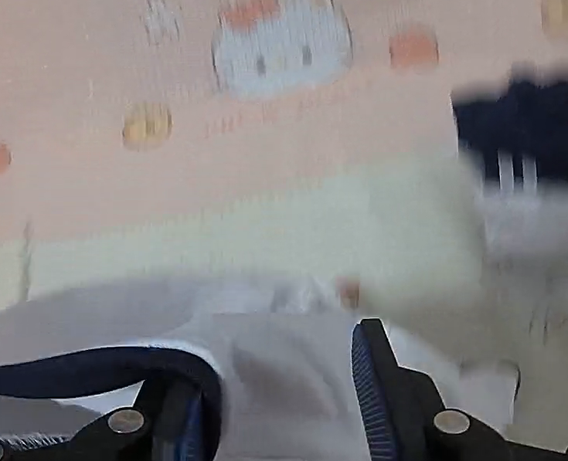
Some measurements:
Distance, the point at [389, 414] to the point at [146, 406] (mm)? 45
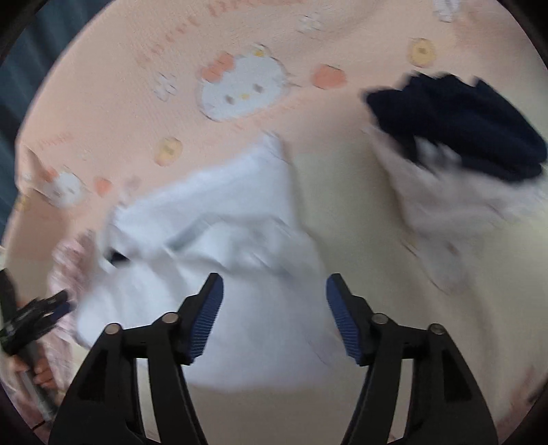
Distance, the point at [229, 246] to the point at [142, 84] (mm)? 419
